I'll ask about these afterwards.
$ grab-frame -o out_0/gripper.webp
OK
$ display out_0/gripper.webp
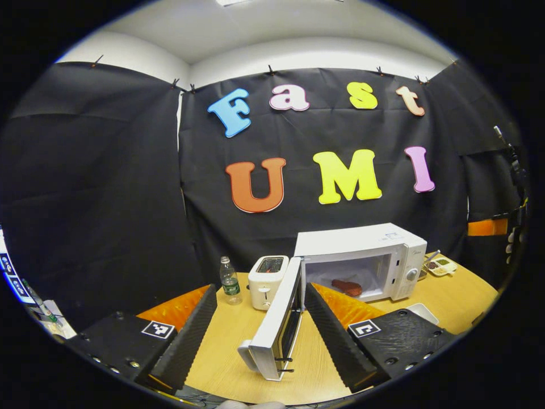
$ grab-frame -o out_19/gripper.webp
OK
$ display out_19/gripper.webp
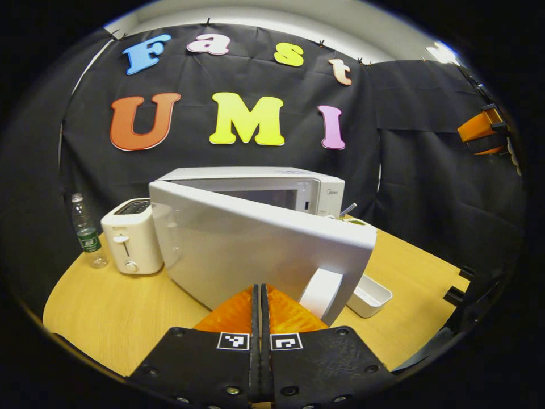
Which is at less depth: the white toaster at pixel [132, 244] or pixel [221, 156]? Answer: The white toaster at pixel [132, 244].
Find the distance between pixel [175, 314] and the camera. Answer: About 226 mm.
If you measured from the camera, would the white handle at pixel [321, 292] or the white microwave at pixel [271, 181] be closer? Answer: The white handle.
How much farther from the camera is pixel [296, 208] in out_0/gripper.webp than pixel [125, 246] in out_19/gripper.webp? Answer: 586 mm.
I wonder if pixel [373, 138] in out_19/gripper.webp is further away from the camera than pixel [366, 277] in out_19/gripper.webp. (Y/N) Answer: Y.
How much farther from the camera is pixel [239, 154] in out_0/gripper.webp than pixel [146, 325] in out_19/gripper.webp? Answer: 685 mm.
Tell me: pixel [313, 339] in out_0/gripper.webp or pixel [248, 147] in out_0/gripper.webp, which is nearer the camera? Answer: Pixel [313, 339] in out_0/gripper.webp.
